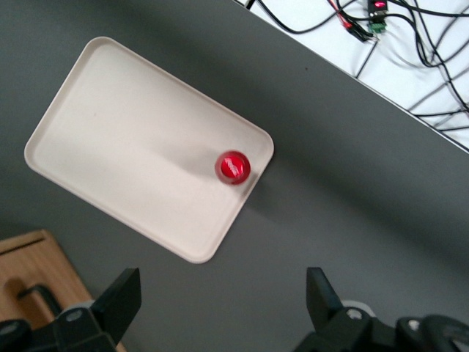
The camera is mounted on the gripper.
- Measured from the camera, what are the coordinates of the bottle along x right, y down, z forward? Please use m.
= (-0.006, -0.013, 0.380)
